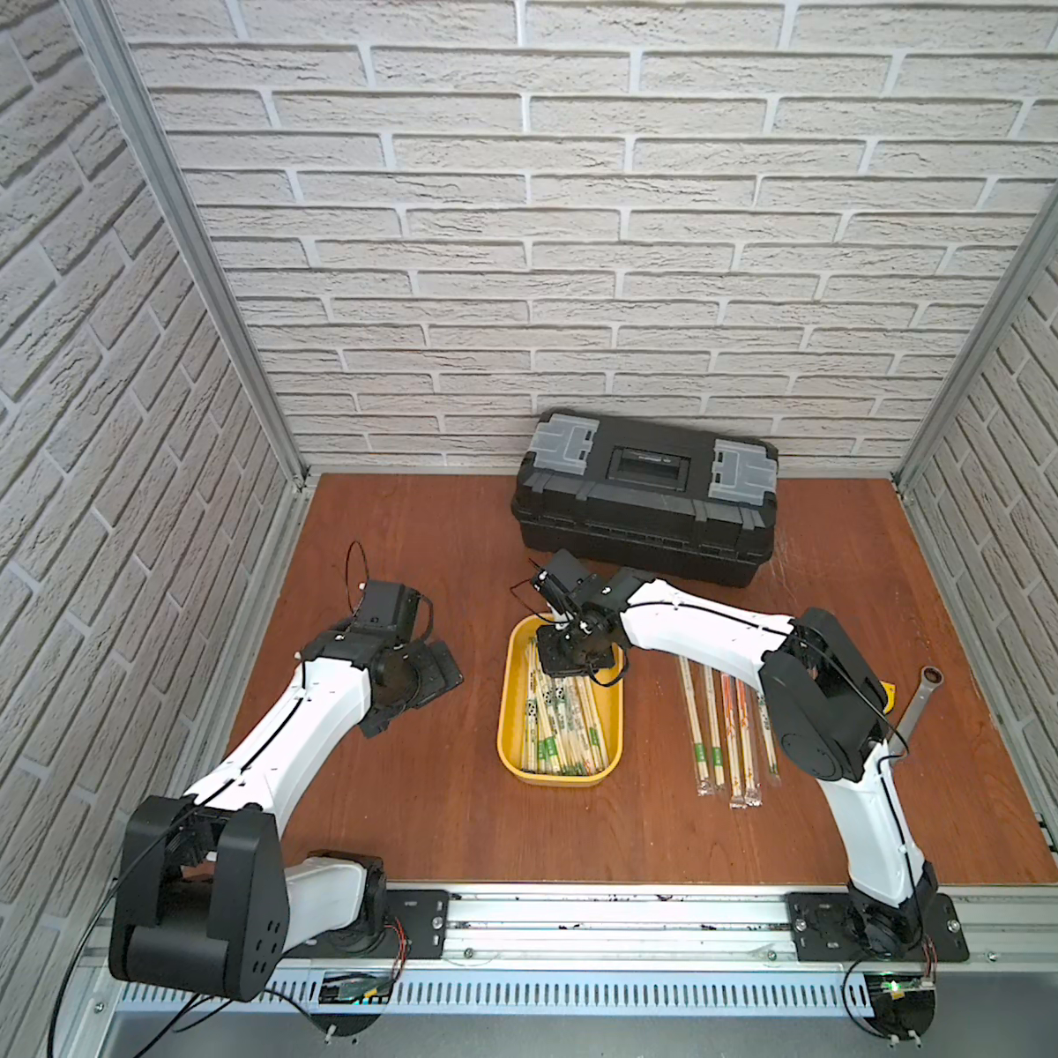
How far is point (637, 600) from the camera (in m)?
0.681
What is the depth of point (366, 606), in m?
0.693
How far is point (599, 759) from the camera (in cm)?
86.8
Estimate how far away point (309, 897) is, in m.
0.547
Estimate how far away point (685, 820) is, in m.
0.838
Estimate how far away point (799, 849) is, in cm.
82.0
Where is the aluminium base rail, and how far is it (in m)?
(381, 972), 0.739 m
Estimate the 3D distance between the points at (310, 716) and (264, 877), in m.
0.132
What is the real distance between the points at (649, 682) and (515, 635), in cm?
21.5
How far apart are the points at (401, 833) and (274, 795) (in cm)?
42.4
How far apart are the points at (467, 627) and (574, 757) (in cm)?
27.3
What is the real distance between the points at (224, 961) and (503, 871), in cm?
43.8
